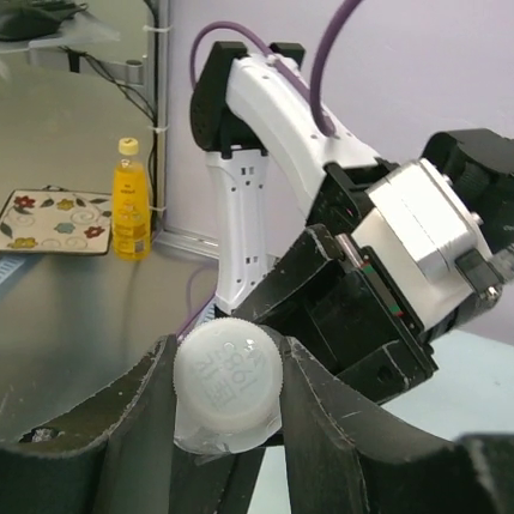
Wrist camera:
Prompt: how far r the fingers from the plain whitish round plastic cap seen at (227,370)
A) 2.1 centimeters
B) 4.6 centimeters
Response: A

